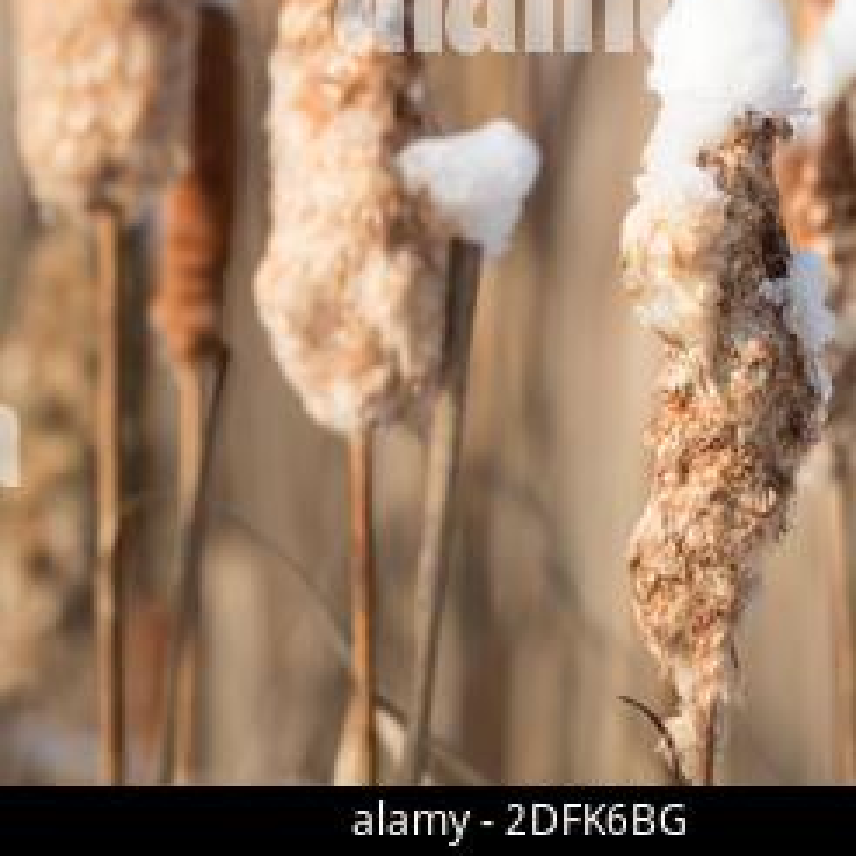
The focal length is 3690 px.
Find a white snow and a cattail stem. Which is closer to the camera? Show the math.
White snow: pixel (718, 64), depth: about 87.1 cm
Cattail stem: pixel (109, 506), depth: about 102.6 cm
Compare the depths: 87.1 < 102.6
Answer: white snow
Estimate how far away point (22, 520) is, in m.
1.261
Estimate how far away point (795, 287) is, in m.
0.875
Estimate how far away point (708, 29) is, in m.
0.874
